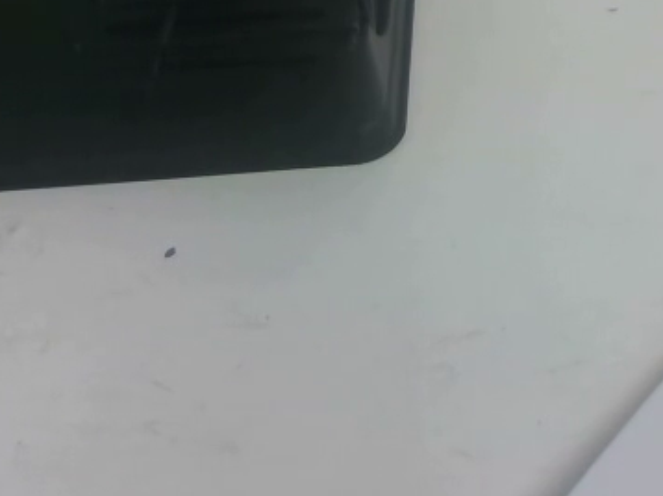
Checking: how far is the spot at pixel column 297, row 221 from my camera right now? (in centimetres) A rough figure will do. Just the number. 35
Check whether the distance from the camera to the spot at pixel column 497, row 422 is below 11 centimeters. nope
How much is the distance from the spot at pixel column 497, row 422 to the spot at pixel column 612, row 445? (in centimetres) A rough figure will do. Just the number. 3
